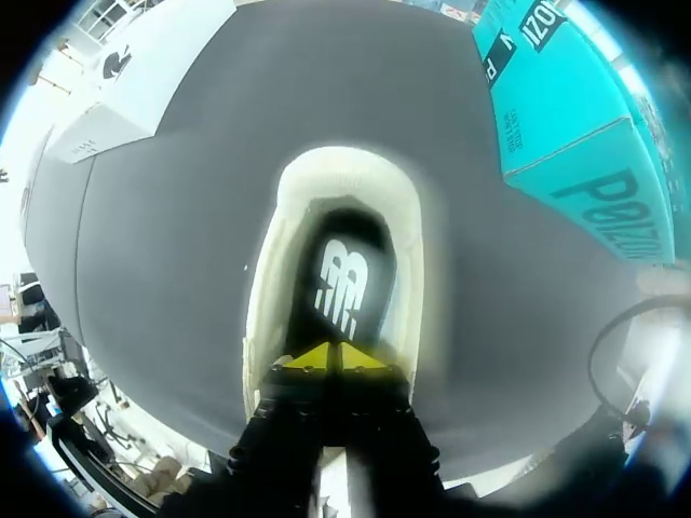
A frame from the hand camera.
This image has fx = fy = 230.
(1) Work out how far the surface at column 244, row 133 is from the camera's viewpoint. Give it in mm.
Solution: I'd say 175mm.
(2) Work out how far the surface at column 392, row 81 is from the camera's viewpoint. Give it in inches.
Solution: Close to 6.6in.
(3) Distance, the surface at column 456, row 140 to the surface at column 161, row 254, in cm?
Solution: About 30.7cm.
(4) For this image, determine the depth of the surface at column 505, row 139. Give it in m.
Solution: About 0.150m from the camera.
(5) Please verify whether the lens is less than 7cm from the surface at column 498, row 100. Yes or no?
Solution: No
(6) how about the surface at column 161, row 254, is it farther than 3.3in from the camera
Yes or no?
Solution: Yes
